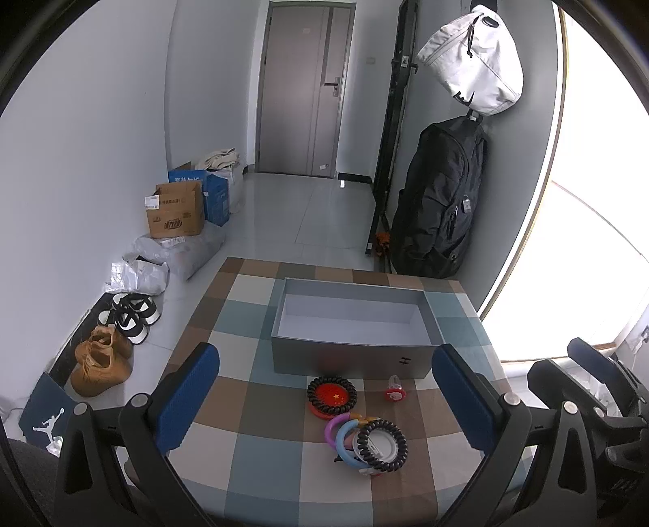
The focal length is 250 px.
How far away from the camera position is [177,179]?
109.9 centimetres

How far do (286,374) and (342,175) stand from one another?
246.8 centimetres

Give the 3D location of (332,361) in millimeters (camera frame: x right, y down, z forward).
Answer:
(8, 87, 246)

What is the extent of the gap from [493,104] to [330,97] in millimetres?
2103

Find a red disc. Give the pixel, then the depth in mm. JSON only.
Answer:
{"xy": [332, 396], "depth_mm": 239}

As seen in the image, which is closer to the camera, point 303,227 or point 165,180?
point 165,180

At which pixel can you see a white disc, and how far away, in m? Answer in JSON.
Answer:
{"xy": [381, 446], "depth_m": 0.176}

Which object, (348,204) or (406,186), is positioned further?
(348,204)

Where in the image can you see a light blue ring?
(341, 438)

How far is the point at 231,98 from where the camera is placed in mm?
1562

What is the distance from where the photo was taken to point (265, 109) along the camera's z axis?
2035 mm

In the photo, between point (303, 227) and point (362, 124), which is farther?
point (362, 124)

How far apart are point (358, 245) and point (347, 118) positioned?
4.931 feet

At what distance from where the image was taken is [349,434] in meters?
0.19

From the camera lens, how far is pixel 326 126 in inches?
83.93

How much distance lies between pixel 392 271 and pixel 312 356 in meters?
0.99

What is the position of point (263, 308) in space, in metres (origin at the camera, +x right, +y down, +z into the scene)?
(-0.084, 0.045, 0.342)

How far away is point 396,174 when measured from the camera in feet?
4.36

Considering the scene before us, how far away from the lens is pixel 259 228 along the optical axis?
4.683 ft

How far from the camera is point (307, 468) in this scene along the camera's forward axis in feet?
0.58
